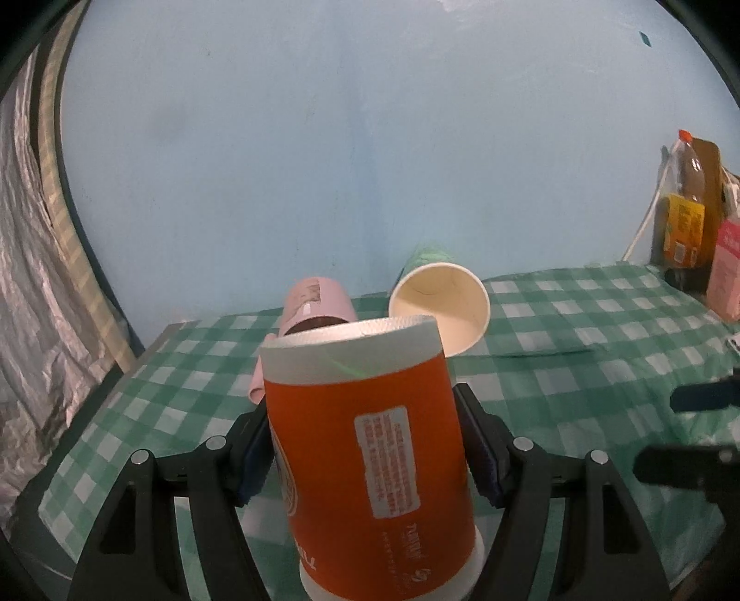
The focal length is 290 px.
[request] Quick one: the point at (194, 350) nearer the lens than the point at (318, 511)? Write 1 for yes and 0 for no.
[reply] 0
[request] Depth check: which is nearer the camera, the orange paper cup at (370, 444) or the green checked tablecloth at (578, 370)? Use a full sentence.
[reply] In the depth comparison of the orange paper cup at (370, 444) and the green checked tablecloth at (578, 370), the closer one is the orange paper cup.
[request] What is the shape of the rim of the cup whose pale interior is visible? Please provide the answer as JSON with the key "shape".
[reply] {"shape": "round"}
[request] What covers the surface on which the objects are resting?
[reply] The surface is covered with a green and white checked cloth.
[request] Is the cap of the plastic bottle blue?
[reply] No, it is orange-red.
